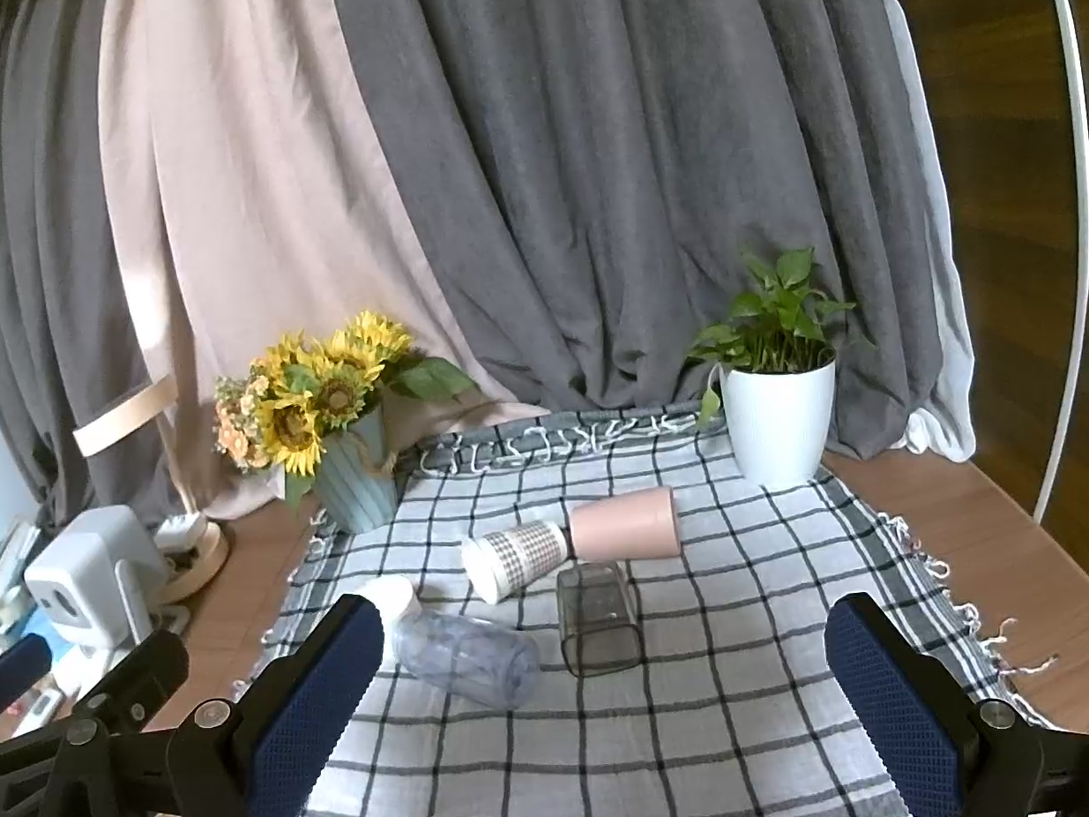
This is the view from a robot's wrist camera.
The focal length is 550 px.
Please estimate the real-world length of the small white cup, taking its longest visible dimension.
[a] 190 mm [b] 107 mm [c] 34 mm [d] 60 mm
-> [b] 107 mm
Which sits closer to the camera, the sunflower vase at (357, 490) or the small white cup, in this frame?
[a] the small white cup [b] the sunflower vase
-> [a] the small white cup
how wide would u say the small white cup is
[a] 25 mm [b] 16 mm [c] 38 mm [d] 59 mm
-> [d] 59 mm
